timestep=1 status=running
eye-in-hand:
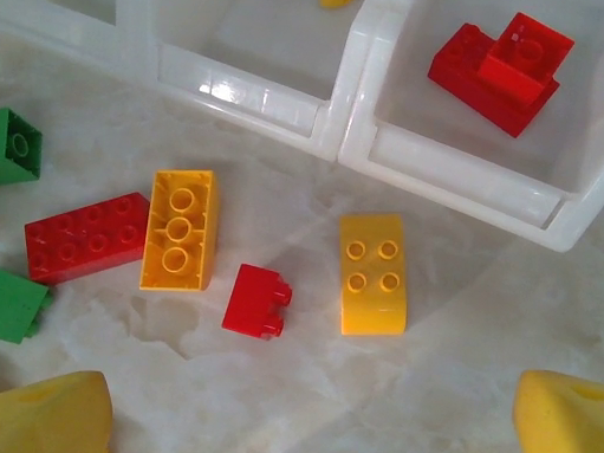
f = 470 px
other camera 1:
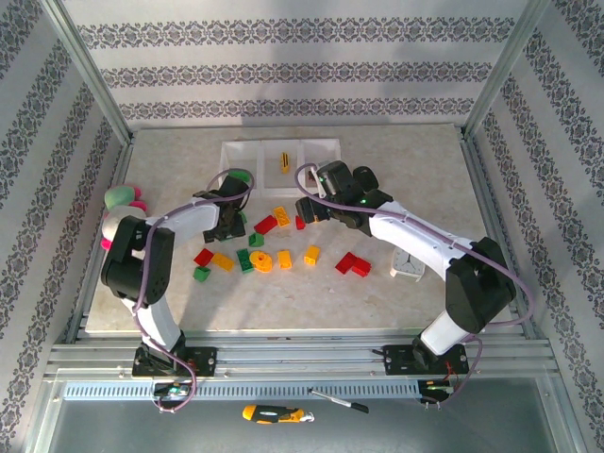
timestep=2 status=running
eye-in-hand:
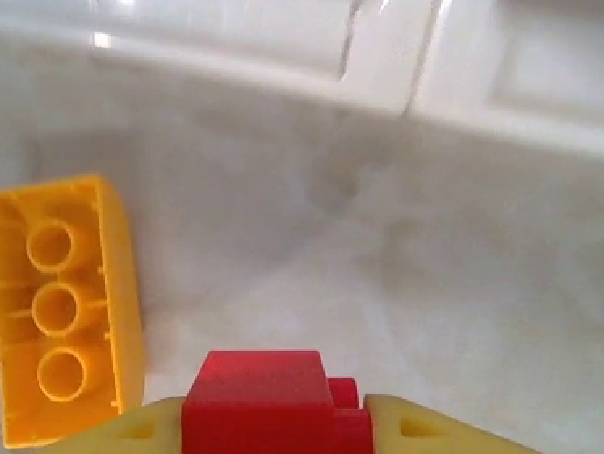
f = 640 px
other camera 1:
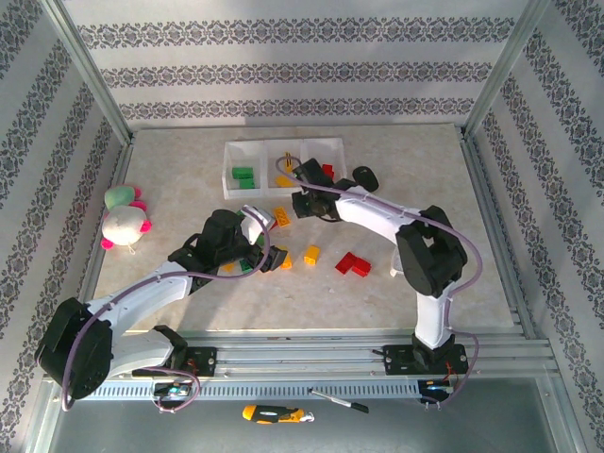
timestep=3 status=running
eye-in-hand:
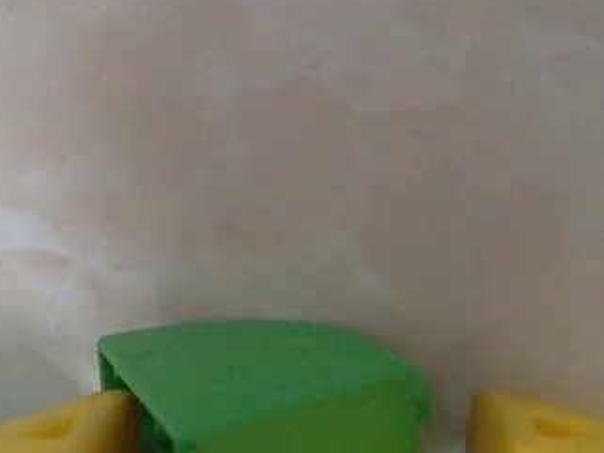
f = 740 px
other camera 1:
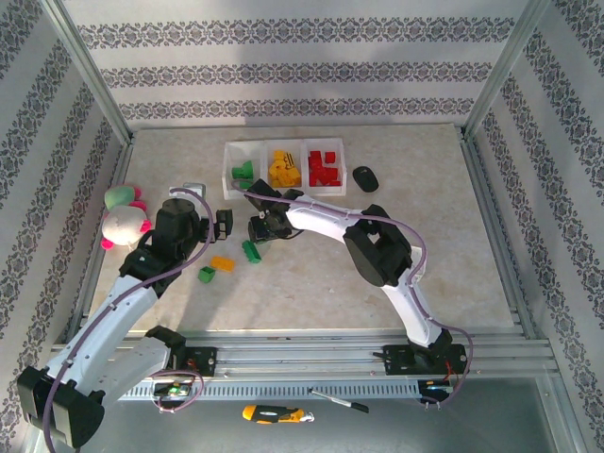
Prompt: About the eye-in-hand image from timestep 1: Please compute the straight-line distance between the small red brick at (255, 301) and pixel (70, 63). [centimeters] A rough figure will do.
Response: 21

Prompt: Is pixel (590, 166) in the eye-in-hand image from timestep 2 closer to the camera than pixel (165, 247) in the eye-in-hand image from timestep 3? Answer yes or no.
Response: No.

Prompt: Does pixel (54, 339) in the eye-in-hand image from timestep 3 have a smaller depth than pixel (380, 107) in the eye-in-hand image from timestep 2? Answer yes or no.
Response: Yes.

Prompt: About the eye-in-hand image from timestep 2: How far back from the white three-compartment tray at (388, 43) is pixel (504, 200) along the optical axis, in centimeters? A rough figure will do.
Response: 4

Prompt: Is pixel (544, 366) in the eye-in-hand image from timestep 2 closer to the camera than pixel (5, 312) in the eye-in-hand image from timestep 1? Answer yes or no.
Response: Yes.

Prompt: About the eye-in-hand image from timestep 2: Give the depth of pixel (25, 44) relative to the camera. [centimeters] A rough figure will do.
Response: 18

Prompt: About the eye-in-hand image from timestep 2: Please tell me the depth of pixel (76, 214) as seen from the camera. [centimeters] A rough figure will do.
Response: 16

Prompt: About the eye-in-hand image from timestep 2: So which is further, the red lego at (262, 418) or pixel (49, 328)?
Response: pixel (49, 328)

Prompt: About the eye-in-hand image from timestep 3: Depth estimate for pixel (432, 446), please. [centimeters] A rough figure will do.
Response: 10

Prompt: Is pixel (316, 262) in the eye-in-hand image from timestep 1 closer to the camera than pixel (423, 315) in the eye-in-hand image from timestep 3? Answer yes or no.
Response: No.

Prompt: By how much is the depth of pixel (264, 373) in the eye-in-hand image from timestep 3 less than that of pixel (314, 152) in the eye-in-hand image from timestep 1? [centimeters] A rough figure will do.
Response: 15

